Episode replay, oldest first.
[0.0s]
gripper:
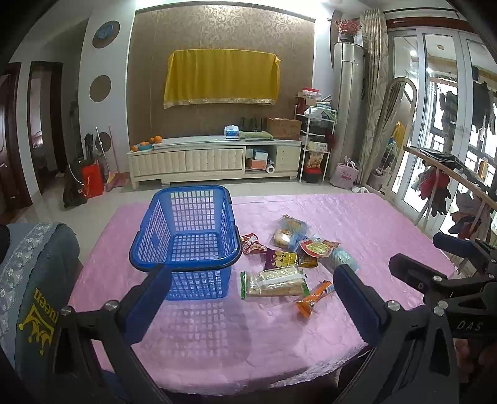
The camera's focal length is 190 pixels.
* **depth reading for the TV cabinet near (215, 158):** 67.6 in
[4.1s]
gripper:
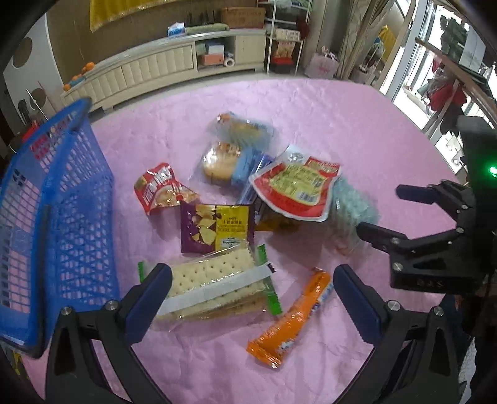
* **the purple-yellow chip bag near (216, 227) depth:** 7.2 in
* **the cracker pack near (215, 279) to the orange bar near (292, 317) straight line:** 3.0 in
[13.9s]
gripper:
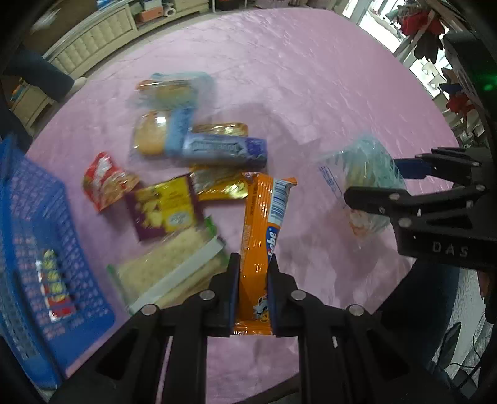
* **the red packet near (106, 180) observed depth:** 6.9 in
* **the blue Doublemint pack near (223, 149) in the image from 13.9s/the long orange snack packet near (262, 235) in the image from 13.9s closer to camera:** the long orange snack packet
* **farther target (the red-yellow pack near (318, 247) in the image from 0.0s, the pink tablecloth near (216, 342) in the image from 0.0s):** the red-yellow pack
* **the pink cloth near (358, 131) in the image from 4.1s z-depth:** 11.7 in
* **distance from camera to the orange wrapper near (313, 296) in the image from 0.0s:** 13.3 in
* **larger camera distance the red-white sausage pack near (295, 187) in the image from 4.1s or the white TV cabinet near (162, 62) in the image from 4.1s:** the white TV cabinet
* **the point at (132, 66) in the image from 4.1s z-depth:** 34.6 in
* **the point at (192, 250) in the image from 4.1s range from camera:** 7.0 in
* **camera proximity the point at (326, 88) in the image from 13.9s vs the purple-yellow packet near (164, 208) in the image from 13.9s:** the purple-yellow packet near (164, 208) in the image from 13.9s
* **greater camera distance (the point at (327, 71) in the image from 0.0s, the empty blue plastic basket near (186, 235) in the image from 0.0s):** the point at (327, 71) in the image from 0.0s
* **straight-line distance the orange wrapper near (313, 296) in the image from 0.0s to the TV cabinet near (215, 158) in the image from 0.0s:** 62.5 in
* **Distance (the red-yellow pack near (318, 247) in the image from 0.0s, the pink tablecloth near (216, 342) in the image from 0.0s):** 12.2 in
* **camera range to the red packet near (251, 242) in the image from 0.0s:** 18.6 in
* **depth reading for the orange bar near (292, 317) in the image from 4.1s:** 5.7 in
